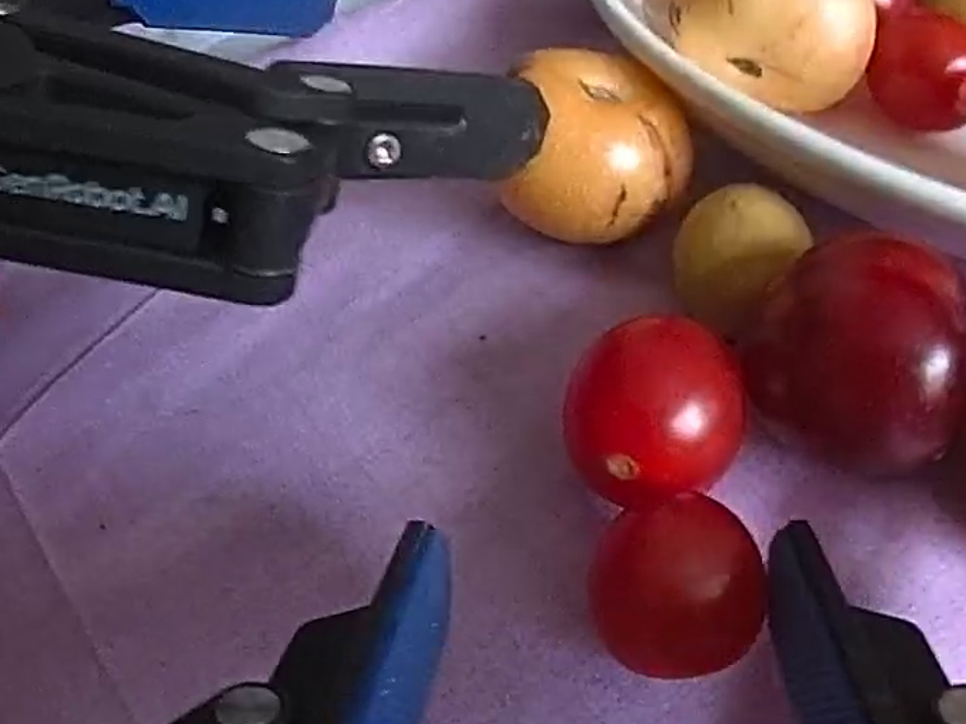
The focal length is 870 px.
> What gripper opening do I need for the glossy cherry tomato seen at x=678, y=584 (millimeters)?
About 25 millimeters.
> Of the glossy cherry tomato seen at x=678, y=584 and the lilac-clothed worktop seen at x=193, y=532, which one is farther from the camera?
The lilac-clothed worktop, by depth.
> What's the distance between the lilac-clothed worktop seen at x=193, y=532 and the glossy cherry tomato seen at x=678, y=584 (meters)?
Approximately 0.093 meters.
